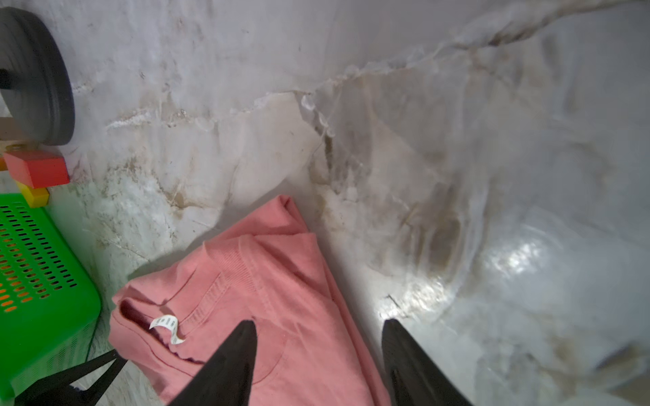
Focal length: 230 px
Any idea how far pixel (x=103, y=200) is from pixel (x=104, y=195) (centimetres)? 0.7 centimetres
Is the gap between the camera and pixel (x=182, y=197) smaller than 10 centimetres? no
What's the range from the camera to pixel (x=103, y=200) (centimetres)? 23.5 centimetres
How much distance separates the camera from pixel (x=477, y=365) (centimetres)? 10.9 centimetres
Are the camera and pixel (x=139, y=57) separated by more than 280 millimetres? no
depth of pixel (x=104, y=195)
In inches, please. 9.1 inches
